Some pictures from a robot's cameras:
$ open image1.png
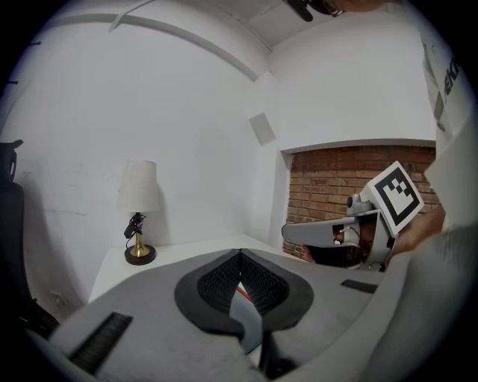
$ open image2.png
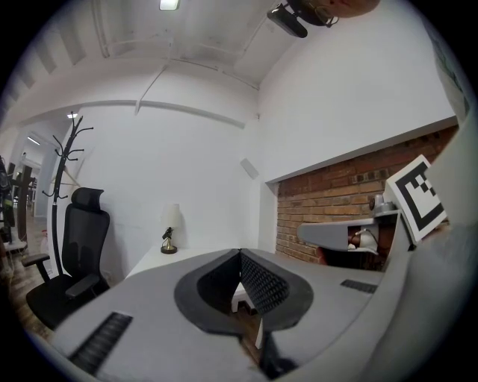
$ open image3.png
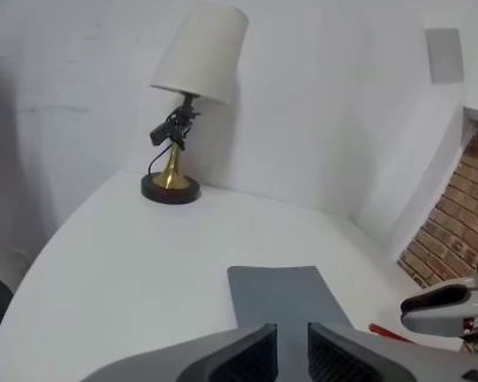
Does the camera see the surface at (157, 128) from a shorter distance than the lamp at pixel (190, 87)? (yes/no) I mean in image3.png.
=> No.
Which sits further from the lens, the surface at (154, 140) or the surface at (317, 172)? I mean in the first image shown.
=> The surface at (317, 172).
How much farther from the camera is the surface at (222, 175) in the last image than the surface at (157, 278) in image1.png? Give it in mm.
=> 487 millimetres.
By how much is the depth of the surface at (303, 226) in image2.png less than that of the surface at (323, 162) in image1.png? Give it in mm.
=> 601 millimetres.
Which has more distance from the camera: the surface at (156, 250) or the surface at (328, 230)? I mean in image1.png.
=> The surface at (156, 250).
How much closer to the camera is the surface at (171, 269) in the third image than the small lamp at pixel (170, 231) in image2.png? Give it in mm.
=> 551 millimetres.
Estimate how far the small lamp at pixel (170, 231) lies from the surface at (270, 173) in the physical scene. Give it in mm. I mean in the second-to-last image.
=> Around 1029 millimetres.
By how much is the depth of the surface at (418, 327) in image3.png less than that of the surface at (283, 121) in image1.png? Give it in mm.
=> 740 millimetres.
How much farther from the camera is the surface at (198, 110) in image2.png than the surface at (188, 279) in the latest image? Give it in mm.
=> 905 millimetres.
